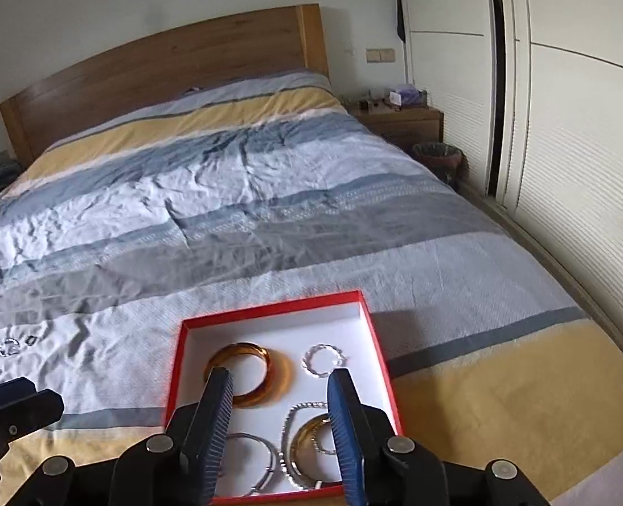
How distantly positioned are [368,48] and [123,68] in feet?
4.309

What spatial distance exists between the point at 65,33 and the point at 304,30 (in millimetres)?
1296

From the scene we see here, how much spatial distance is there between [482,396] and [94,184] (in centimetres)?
115.2

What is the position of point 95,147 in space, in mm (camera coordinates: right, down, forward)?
(-907, -477, 1253)

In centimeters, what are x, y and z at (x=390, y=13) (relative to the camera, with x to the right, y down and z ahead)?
(47.7, -136.5, 162.7)

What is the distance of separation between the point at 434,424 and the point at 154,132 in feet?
4.661

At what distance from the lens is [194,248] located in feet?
1.843

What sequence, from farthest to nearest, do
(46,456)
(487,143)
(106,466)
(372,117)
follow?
(372,117)
(487,143)
(46,456)
(106,466)

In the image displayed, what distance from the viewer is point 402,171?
0.741 metres

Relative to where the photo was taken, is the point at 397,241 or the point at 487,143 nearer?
the point at 397,241

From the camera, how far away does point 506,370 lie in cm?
30.9

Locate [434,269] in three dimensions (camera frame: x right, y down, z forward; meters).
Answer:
(0.166, 0.020, 0.452)

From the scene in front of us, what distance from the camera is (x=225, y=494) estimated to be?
0.797 feet

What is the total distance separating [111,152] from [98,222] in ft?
2.229

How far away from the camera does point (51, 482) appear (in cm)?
5.1

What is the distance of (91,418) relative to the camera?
30.3 cm

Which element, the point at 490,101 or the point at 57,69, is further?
the point at 57,69

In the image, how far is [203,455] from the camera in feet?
0.244

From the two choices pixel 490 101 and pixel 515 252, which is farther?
pixel 490 101

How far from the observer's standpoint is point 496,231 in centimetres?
53.1

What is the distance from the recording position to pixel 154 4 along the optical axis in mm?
1348

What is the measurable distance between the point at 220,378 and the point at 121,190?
0.947 meters

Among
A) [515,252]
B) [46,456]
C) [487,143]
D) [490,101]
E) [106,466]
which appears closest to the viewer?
[106,466]
